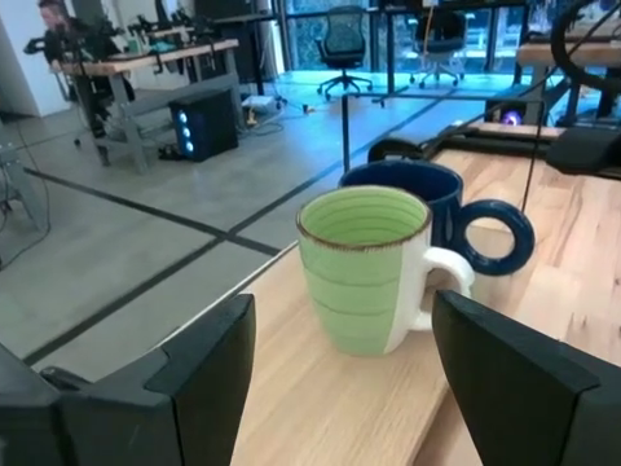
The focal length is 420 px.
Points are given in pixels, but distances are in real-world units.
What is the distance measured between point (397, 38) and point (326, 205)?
5.253m

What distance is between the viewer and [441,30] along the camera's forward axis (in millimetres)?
4696

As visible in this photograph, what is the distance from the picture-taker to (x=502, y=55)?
4623 millimetres

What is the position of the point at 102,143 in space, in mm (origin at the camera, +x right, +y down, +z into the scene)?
(-1852, -800, 3688)

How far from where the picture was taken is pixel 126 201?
3039mm

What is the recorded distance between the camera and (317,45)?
17.120 ft

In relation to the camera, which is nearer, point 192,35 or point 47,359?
point 47,359

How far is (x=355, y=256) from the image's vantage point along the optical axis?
9.74 inches

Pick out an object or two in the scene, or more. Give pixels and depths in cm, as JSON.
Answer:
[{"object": "green mug", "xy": [366, 264], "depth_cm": 24.9}]

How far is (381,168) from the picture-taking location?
0.408 meters

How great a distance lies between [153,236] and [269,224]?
714mm

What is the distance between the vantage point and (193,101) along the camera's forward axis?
11.184ft

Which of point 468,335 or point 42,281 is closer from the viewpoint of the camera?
point 468,335

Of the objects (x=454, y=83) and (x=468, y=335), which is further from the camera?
(x=454, y=83)

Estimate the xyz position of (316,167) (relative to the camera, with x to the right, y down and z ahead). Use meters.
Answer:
(0.042, -0.510, 3.294)

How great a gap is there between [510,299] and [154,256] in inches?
85.27

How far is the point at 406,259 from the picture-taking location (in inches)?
9.96

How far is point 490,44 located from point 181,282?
14.053 feet
